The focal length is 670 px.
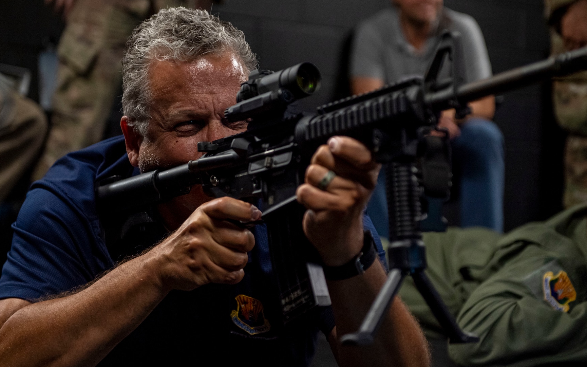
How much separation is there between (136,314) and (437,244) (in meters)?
1.44

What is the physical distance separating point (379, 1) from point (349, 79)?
53 cm

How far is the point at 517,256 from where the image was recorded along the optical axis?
191cm

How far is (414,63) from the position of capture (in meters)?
3.21

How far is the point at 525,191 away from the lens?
3.93m

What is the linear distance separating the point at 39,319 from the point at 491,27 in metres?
3.42

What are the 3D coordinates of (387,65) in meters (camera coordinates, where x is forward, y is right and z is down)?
(3.23, 0.45, -0.57)

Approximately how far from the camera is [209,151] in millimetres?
1117

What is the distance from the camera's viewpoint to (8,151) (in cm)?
258

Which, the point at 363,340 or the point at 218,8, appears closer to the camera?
the point at 363,340

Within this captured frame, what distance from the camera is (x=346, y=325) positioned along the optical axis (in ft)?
3.35

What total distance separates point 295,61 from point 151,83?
229cm

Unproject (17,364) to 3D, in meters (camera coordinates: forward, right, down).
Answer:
(1.11, -0.46, 0.30)

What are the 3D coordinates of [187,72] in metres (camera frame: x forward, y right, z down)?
(1.20, -0.19, -0.20)

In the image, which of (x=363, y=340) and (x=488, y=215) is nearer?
(x=363, y=340)

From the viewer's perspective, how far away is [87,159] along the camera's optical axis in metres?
1.43

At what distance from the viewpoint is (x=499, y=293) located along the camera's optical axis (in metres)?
1.74

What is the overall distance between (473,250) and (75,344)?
1474 mm

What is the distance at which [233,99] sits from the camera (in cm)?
119

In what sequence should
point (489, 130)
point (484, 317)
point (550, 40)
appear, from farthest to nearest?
point (550, 40) > point (489, 130) > point (484, 317)

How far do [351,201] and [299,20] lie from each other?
278 cm

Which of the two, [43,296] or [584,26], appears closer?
[43,296]

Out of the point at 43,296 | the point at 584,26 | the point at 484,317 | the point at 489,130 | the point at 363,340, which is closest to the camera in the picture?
the point at 363,340
